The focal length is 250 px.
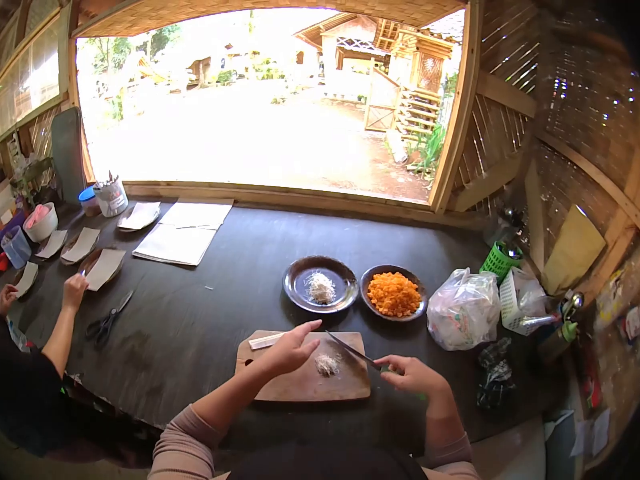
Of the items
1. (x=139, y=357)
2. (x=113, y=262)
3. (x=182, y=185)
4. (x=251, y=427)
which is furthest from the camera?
(x=182, y=185)

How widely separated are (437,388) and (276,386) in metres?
0.300

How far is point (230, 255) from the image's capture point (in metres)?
0.687

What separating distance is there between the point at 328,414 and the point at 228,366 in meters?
0.225

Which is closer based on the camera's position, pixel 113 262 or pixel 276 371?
pixel 276 371

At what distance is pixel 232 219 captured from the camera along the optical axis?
2.675 ft

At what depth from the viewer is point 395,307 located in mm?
576

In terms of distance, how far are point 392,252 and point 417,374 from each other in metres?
0.446

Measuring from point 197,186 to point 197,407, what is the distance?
82.7cm

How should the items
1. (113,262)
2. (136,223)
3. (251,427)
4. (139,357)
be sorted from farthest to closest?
(136,223) → (113,262) → (139,357) → (251,427)

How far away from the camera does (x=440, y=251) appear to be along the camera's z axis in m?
0.827

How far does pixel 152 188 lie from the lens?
886 mm

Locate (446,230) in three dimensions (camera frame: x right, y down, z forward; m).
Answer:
(0.524, -0.037, 0.925)

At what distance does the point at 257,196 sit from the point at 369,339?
640 millimetres

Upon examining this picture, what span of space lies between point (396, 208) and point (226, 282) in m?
0.666

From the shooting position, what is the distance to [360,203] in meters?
0.924

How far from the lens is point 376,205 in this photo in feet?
3.028

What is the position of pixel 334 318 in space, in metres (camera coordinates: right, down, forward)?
(0.037, 0.185, 0.562)

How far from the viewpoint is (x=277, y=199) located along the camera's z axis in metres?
0.906

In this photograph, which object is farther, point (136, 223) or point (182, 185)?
point (182, 185)

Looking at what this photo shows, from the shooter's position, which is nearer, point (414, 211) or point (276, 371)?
point (276, 371)

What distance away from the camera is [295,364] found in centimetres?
36.7

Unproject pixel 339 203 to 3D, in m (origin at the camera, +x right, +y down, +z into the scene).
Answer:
(0.073, -0.135, 0.922)
